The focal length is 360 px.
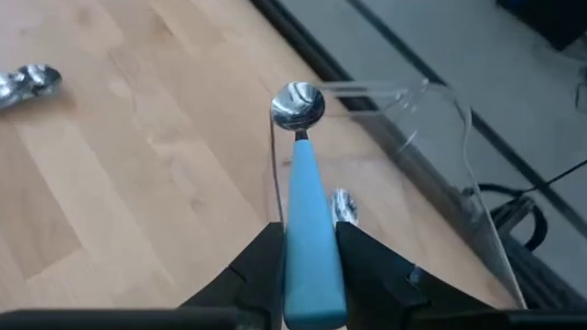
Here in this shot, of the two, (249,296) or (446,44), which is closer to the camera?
(249,296)

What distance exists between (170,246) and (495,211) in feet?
1.035

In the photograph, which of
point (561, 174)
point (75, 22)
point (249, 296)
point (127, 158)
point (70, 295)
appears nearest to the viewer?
point (249, 296)

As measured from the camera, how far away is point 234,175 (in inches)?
13.65

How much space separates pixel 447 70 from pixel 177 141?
70.20 inches

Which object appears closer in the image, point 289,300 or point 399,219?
point 289,300

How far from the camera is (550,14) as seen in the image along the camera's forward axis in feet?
6.386

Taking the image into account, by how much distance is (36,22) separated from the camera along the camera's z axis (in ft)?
1.238

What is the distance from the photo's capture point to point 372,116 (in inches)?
15.88

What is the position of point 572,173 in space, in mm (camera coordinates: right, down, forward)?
(1260, 41, 1667)

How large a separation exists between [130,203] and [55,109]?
0.128 meters

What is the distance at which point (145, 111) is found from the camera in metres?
0.358

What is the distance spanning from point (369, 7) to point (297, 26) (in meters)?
1.688

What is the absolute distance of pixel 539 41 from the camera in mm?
2071

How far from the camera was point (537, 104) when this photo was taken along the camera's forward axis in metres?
1.838

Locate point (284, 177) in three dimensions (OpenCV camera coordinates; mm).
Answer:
(-10, 12, 357)

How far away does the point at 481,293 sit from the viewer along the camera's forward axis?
339mm

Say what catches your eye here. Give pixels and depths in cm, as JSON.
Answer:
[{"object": "light-blue-handled spoon", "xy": [304, 196], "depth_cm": 11.3}]
